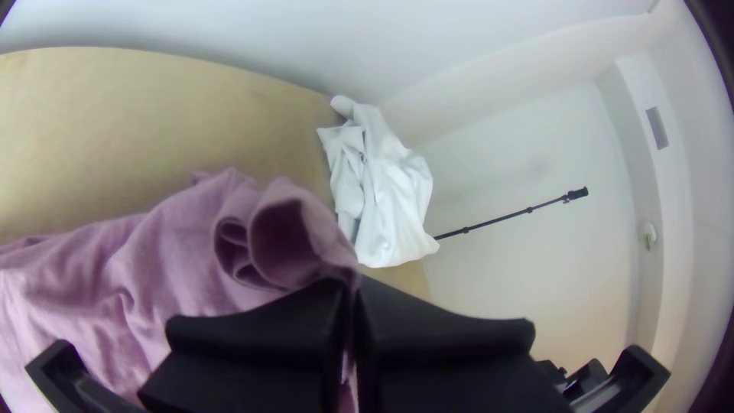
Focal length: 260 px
Prompt: Depth to the spot at [445, 120], please. (in m) Leave out the unit.
Response: 1.26

Prompt: So how far away from us is the spot at [397, 179] in this picture? (in m) Leave out the unit.
Response: 0.41

Prompt: From where this photo was taken, how far away is the shirt at pixel [154, 260]? (in m) Leave out the unit.
Response: 0.13

Prompt: Which of the spot at [472, 125] or the spot at [540, 173] is the shorter distance from the camera?
Response: spot at [540, 173]

Prompt: From where the camera is, is the spot at [352, 151] the more distant one compared to the spot at [544, 262]?
Response: no

Prompt: In this picture, how far from the camera is the spot at [458, 256]? (in m) Leave out the unit.
Response: 1.45

